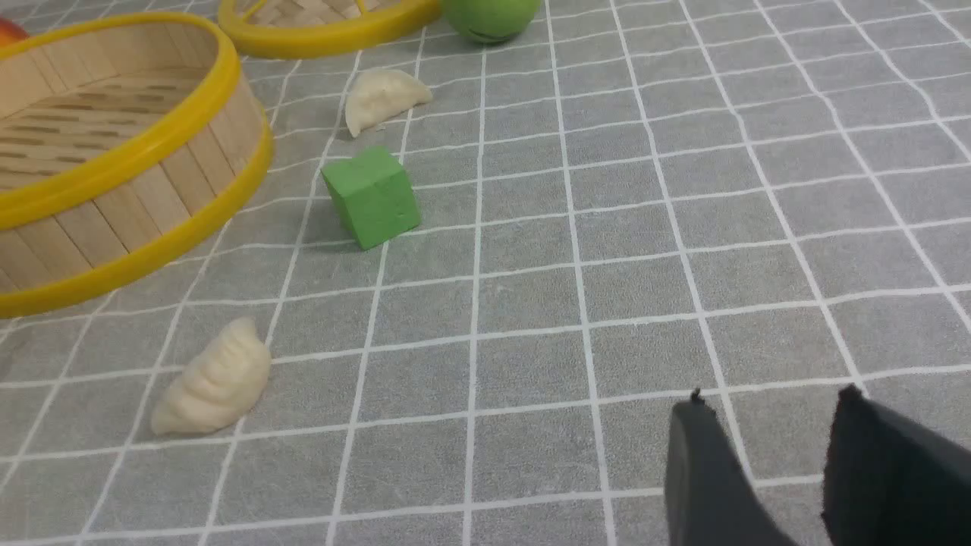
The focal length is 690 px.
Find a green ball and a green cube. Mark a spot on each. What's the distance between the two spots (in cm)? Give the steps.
Green ball: pixel (487, 23), depth ≈ 49.9 cm
Green cube: pixel (369, 186), depth ≈ 33.7 cm
Gap across the image ≈ 15.2 cm
Depth gap = 49.9 - 33.7 = 16.2 cm
Straight-line distance = √(gap across the image² + depth gap²) = √(15.2² + 16.2²) = 22.2 cm
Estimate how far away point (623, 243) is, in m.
0.331
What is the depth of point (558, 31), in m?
0.513
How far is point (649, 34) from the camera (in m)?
0.485
